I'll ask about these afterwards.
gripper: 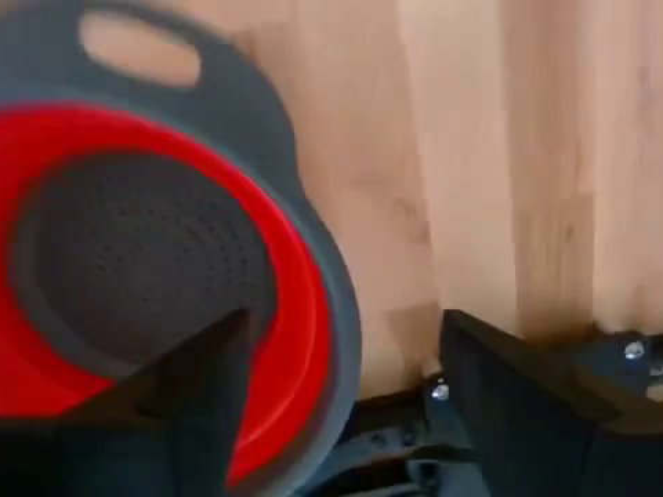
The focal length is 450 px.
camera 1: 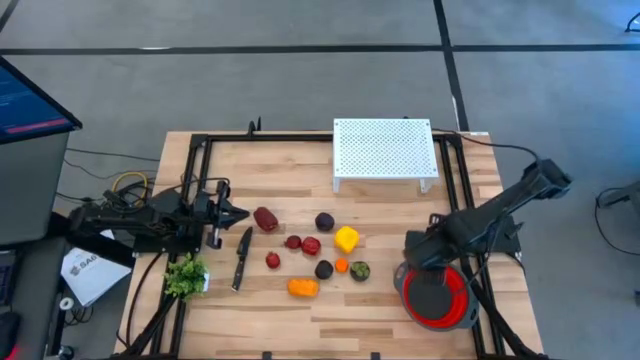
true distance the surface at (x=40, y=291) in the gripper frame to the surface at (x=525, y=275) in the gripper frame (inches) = 9.7
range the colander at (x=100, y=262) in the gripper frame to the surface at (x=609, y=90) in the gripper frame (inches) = 9.9
